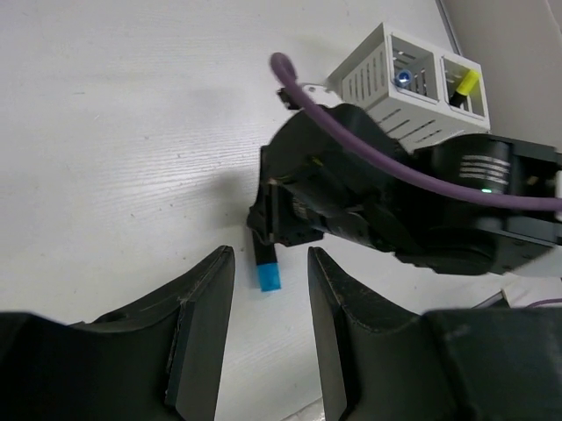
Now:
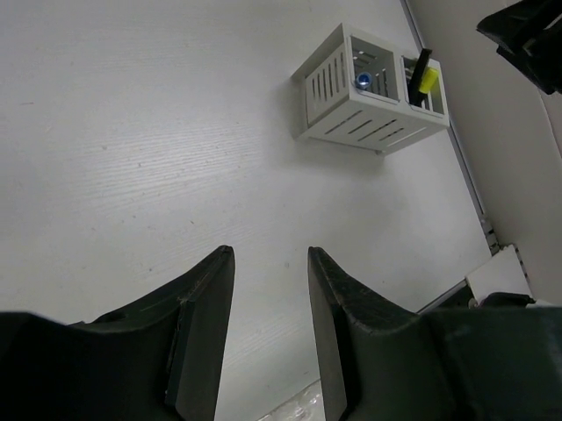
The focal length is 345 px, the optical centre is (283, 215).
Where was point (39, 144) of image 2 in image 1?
[88, 131]
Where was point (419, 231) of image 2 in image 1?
hidden
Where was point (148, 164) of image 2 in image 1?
[187, 156]
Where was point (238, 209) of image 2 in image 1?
hidden
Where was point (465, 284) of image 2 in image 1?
[502, 296]
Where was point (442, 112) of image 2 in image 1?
[482, 114]
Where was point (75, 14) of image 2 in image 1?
[127, 12]
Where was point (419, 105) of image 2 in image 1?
[458, 107]
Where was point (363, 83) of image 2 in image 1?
[403, 80]
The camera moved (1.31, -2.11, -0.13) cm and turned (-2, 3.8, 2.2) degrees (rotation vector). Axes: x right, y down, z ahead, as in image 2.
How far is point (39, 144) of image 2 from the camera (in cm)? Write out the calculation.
Same point in image 1: (88, 131)
Lens distortion: small
Without the rotation = (88, 131) rotated by (2, -3.8, -2.2) degrees = (51, 123)
Shift in y = 123 - 144 = -21 px
Pixels from centre = 123 - 215 = -92 px
Depth = (focal length * move down - pixels from centre * move ahead) / shift = (345 * (-2.11) - (-92) * (-0.13)) / (-21) = (-727.95 - 11.96) / (-21) = -739.91 / (-21) = 35.2 cm
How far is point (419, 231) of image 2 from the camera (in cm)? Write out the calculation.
Same point in image 1: hidden, so can't triangulate
Depth by eye: about 61.5 cm
